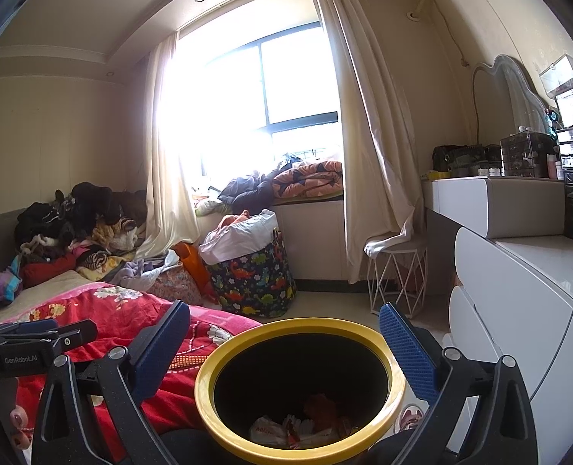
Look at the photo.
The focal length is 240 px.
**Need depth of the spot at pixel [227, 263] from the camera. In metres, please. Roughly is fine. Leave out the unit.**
1.29

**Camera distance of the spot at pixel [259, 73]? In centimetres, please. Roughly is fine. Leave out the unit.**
220

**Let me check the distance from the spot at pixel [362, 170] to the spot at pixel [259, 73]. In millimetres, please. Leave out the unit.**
1884

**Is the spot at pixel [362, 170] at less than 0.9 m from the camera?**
Nope.

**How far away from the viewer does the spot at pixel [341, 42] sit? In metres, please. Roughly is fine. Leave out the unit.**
1.08

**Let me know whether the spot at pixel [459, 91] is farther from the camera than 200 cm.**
Nope.

